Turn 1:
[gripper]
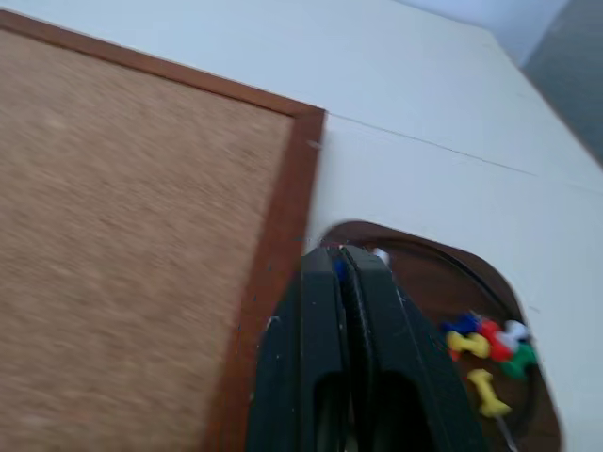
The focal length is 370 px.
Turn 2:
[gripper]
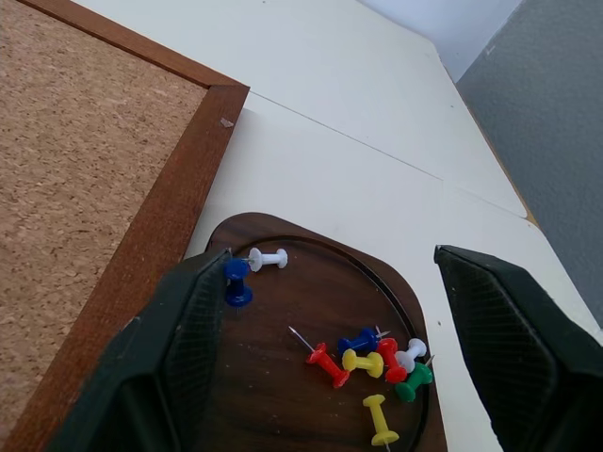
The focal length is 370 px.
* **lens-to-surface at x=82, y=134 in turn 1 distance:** 6 inches
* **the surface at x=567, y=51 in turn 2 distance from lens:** 18 inches
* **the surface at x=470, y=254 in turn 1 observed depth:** 7 inches
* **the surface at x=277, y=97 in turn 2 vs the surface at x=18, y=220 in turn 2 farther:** the surface at x=277, y=97 in turn 2
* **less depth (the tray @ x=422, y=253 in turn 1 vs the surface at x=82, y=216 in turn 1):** the surface at x=82, y=216 in turn 1
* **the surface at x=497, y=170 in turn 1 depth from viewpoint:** 10 inches
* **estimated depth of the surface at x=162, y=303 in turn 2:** 3 inches
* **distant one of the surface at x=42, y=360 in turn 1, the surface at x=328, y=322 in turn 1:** the surface at x=42, y=360 in turn 1
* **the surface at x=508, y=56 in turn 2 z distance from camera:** 22 inches
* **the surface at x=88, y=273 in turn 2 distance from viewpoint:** 4 inches
